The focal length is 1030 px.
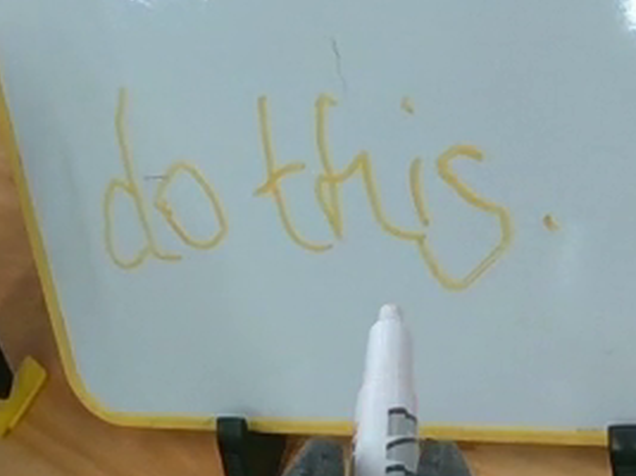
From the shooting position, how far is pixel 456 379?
0.37 metres

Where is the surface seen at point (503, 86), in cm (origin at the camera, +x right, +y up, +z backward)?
(6.1, 4.9, -33.3)

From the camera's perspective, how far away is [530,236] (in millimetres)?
342

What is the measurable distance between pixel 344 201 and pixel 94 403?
16.3cm

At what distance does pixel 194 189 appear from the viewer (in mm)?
403

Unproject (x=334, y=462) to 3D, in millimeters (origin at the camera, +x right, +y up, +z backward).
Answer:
(2, -28, -128)

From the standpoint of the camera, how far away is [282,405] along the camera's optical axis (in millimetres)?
411

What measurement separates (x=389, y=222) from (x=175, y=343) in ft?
0.38

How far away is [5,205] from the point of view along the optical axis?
0.64 meters

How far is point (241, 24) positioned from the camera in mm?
373

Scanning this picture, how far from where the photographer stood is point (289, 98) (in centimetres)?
37.2

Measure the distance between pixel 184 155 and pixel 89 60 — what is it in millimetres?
52

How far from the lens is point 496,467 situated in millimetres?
390

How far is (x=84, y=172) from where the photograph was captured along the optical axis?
42.5cm

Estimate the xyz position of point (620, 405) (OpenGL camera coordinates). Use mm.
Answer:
(105, -58, -342)

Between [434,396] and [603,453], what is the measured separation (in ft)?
0.23

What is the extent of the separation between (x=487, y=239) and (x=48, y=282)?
20.0 centimetres

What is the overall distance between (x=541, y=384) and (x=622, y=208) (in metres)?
0.07
